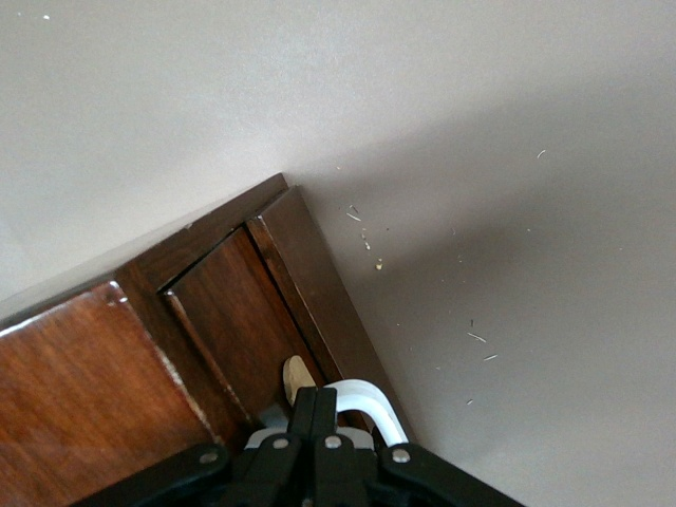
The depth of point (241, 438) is 5.0 inches.
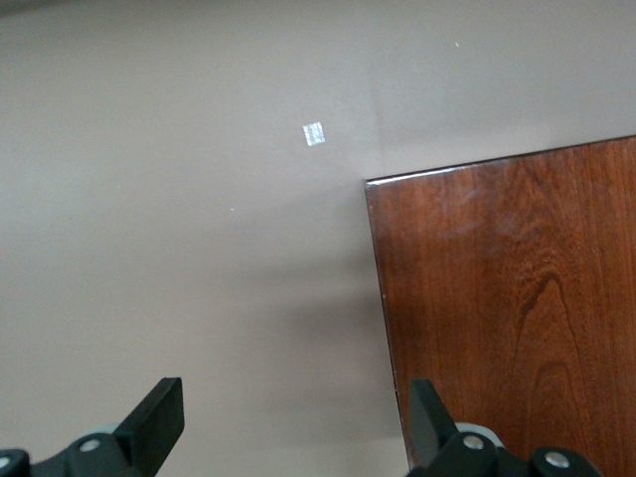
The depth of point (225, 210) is 23.0 inches.
